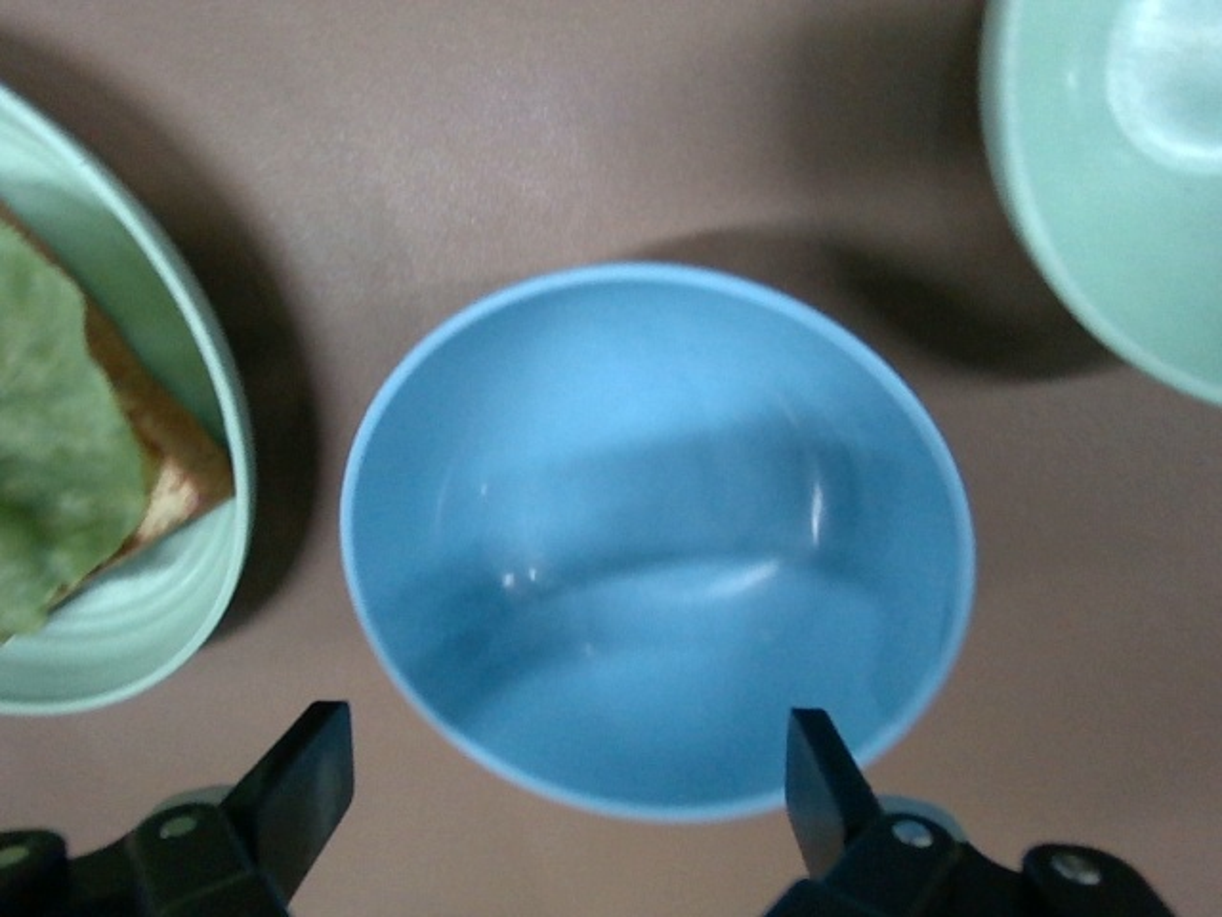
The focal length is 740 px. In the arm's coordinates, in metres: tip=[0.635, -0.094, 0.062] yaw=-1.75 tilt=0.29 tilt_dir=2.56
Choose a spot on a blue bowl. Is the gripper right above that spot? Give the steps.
Blue bowl: pixel (657, 537)
Going straight down, the gripper lands at: (599, 627)
Error right in the image ≈ 0.015 m
Error up in the image ≈ 0.023 m
Image right, in the arm's axes = (cos(yaw), sin(yaw)) = (cos(-1.75), sin(-1.75)) = (-0.178, -0.984)
Image up, in the arm's axes = (-sin(yaw), cos(yaw)) = (0.984, -0.178)
Move = error right * image right + error up * image up = 0.015 * (-0.178, -0.984) + 0.023 * (0.984, -0.178) = (0.020, -0.019) m
Target = tip + move = (0.635, -0.094) + (0.020, -0.019) = (0.655, -0.113) m
Length of the move = sqrt(0.020^2 + (-0.019)^2) = 0.028 m
Lined up (within 0.02 m)? 0.028 >= 0.02, so no
